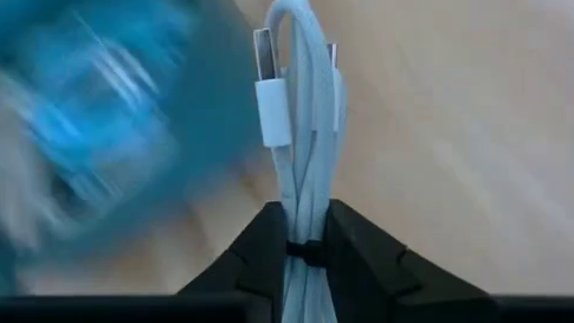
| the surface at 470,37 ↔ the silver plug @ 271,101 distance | 14.6 centimetres |
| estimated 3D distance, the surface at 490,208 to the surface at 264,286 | 15.1 centimetres |
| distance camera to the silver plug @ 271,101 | 10.4 centimetres |
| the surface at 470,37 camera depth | 20.0 centimetres |
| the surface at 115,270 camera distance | 25.7 centimetres |
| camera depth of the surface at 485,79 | 19.2 centimetres |
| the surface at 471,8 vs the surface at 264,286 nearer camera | the surface at 264,286 |
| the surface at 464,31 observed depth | 20.3 centimetres |
